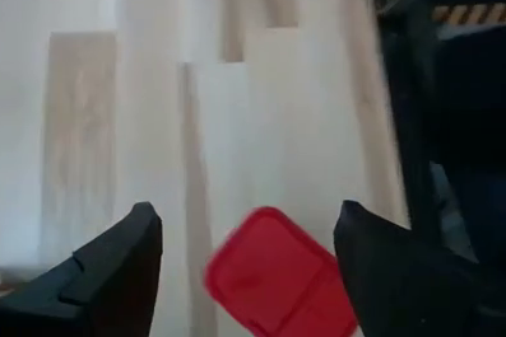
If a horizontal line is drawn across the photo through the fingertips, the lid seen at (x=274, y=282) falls below it.
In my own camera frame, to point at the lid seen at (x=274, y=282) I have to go down.
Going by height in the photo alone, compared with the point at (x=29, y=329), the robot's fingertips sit higher.
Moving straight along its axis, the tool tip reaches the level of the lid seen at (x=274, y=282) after 0.051 m.
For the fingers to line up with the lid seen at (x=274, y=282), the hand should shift 0.018 m right.
